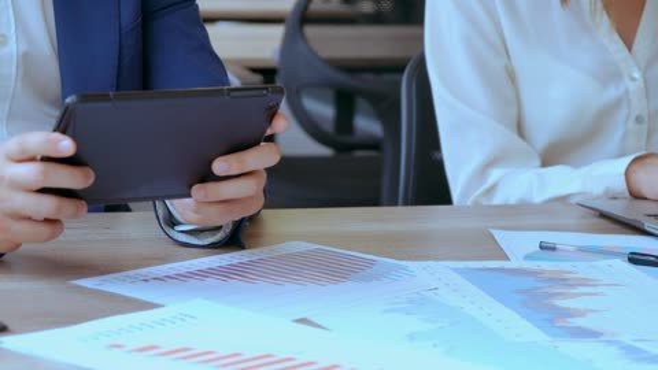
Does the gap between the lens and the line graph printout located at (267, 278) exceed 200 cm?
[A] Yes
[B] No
B

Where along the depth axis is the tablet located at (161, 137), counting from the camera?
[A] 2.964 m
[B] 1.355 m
B

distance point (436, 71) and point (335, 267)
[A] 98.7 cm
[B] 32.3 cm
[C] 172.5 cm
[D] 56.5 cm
D

